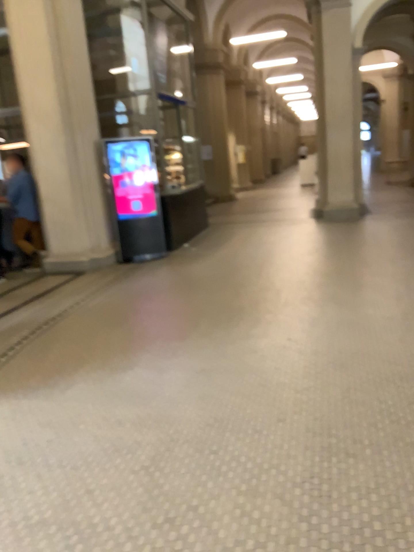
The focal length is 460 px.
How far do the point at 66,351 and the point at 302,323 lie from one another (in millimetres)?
1987

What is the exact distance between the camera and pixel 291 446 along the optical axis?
7.64 ft

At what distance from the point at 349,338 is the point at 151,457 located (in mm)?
1884

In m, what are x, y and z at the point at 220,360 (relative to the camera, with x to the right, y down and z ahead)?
(0.09, 0.63, 3.41)

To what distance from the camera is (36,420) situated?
2.81m

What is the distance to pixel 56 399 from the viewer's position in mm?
3055

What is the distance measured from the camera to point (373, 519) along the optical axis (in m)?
1.84

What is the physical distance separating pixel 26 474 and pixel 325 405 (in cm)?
164

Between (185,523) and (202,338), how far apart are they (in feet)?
6.62

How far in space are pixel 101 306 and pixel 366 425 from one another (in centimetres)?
324

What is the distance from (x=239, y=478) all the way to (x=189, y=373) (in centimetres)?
118

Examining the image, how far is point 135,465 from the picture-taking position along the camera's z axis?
2.30 m

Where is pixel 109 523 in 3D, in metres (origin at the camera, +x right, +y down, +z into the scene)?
(-0.41, 1.04, 1.93)

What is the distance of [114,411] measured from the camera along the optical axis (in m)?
2.82

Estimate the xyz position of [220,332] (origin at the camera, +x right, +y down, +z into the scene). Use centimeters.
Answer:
(10, 49, 395)

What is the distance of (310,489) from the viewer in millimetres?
2023

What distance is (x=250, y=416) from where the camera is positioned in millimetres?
2635

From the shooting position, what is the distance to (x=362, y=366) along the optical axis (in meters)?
3.09
